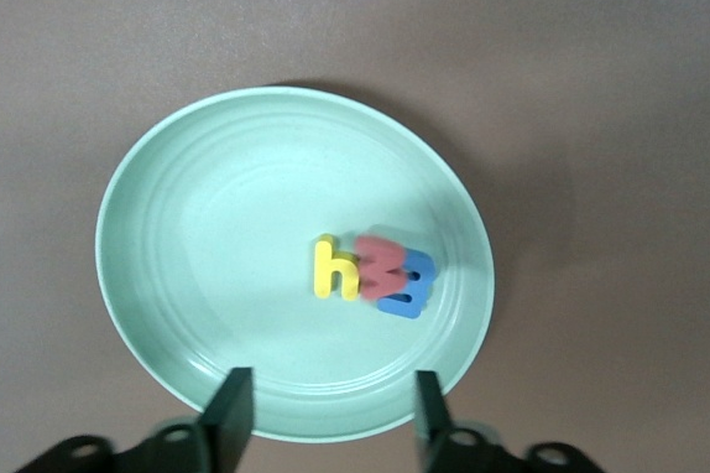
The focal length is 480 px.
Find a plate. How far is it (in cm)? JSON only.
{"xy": [213, 247], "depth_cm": 26.1}
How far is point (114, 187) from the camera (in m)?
0.23
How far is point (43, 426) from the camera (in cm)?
32.7
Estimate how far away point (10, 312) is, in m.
0.29
